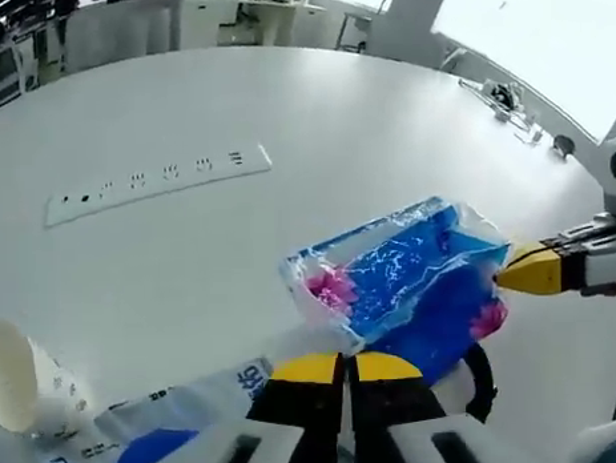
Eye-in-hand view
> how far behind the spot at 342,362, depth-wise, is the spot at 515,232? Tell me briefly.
9.8in farther.
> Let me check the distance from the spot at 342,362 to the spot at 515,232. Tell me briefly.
I get 15.8in.
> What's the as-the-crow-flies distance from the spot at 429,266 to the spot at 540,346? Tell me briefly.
I'd say 9.6in.
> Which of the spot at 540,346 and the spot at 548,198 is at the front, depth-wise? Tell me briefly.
the spot at 540,346
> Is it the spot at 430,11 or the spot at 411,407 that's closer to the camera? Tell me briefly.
The spot at 411,407 is nearer the lens.
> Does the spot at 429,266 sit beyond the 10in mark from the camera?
no
